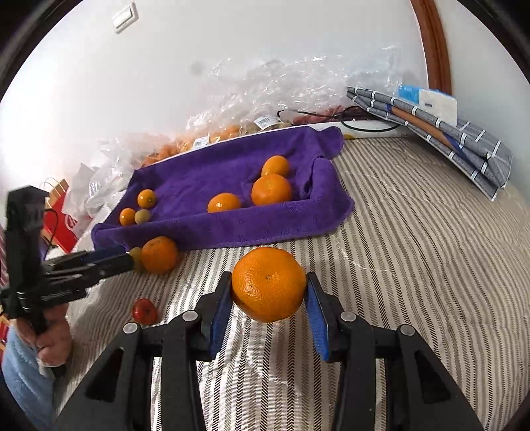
Prompt: From the camera's view, which way should the large dimpled orange mandarin at <269, 283> be slid if it is meant to get closer to the small red fruit at <144, 312> sideways: left or right?
Response: Left

Prompt: To pan the camera from the large dimpled orange mandarin at <269, 283> toward the small red fruit at <144, 312>, which way should it not turn, left or right?
Response: Right

